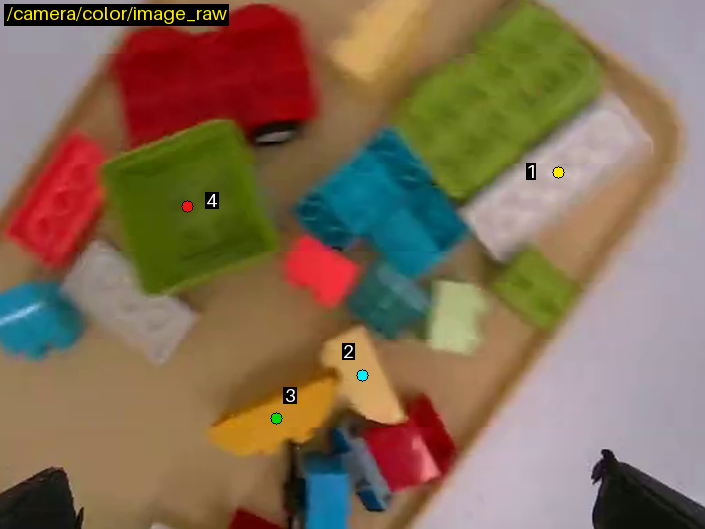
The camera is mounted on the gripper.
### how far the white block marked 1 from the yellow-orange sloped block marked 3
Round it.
Looks like 0.18 metres.

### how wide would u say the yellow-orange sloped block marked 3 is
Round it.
It's about 0.02 metres across.

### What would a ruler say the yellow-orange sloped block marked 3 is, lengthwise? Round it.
Around 0.06 metres long.

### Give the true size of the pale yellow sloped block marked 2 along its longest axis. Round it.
It measures roughly 0.05 metres.

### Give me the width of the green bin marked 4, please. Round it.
The green bin marked 4: about 0.06 metres.

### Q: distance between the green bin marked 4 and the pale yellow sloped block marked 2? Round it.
Looks like 0.11 metres.

